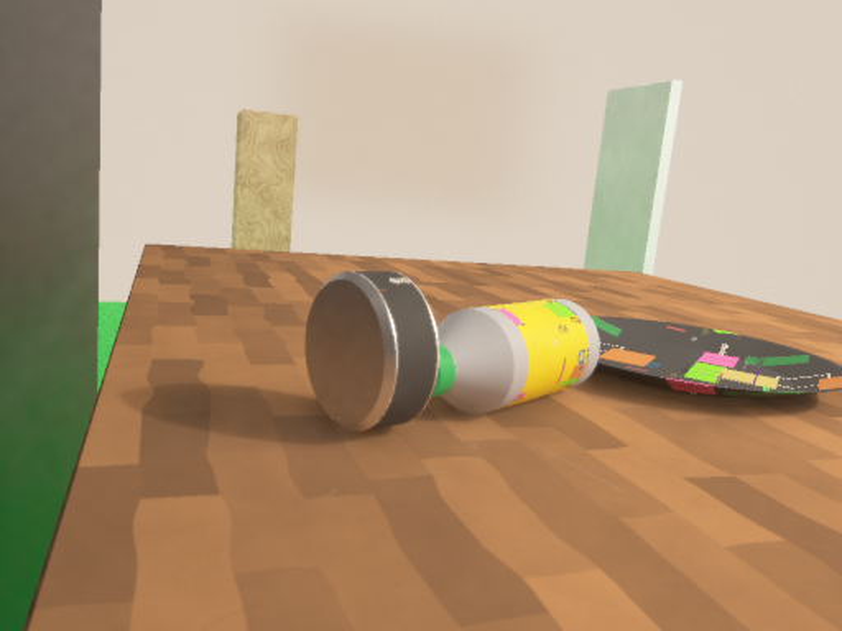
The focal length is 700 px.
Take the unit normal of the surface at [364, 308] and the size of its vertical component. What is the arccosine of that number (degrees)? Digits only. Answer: 88
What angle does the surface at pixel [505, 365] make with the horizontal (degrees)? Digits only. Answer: 81
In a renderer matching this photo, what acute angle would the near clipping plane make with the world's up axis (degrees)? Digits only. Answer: 10
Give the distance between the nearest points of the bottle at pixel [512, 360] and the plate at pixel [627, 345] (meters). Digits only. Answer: 0.02
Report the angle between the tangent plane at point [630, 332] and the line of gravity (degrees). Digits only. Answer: 71
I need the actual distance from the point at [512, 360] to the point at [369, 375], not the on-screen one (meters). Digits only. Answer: 0.09
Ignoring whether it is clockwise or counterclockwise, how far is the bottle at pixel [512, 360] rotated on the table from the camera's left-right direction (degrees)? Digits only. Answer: 48
